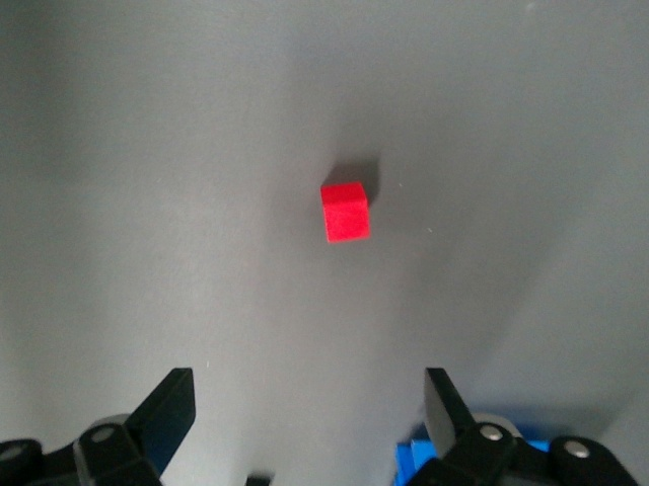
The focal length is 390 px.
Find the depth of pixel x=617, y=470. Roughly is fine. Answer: 9 cm
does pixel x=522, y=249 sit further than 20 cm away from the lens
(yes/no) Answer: yes
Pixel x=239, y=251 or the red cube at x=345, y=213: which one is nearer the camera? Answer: the red cube at x=345, y=213
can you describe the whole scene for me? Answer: it's a view looking at a smooth grey surface with a red cube near the middle, casting a dark shadow behind it. two black gripper fingers with silver screws poke in from the bottom corners. there's also a bright blue object partly hidden behind the right finger, and a small dark thing cut off at the bottom edge.
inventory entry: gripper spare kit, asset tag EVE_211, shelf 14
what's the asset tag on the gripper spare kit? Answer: the asset tag is EVE_211.
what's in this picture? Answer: a small red cube sits on a plain grey surface, with black gripper fingers at the bottom edge and something bright blue partly in view.
